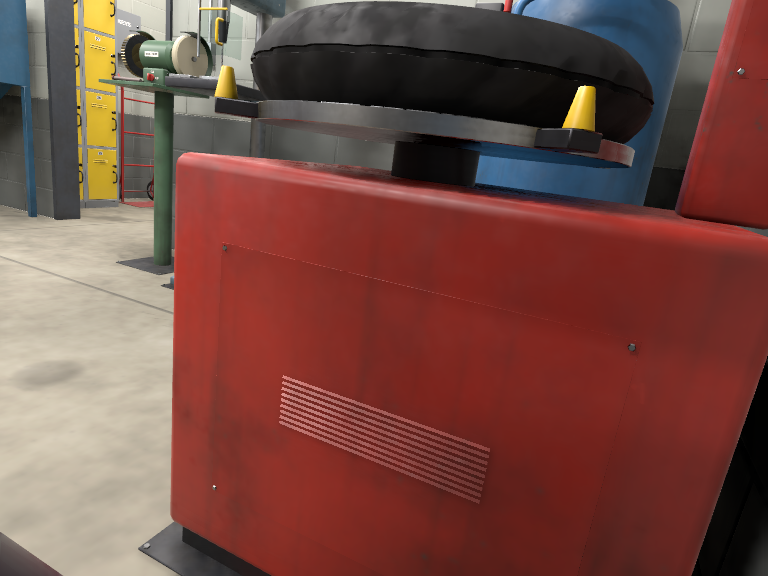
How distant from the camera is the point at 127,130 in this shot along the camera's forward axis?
4.726 m

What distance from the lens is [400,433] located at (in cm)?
61.8

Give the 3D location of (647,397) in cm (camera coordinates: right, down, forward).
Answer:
(26.0, 10.8, 48.8)

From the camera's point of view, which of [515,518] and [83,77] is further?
[83,77]

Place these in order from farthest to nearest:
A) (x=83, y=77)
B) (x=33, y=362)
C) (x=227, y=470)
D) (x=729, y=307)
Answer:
(x=83, y=77) > (x=33, y=362) > (x=227, y=470) > (x=729, y=307)

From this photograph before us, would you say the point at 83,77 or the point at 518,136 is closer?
the point at 518,136

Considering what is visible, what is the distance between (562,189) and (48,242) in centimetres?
282.2

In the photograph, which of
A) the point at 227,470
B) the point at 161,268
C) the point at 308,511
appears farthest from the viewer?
the point at 161,268

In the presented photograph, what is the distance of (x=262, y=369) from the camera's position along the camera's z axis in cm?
69.9

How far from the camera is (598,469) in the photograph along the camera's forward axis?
52.0 centimetres

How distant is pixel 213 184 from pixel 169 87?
1.923 meters

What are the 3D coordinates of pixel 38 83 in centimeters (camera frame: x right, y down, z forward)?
(-231.3, -136.9, 331.2)

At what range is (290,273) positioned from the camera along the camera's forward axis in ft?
2.125

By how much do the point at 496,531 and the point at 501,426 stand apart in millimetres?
134

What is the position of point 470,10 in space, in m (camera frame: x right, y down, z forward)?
(0.090, -0.290, 0.517)

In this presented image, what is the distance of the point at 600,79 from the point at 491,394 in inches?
14.41

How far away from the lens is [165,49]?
2.314 metres

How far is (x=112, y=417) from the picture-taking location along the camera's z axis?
1.236 metres

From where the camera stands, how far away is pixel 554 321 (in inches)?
20.18

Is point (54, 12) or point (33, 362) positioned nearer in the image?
point (33, 362)

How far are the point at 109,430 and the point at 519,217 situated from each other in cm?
112.0

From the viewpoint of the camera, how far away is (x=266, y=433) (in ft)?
2.354

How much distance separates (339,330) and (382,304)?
0.239 feet
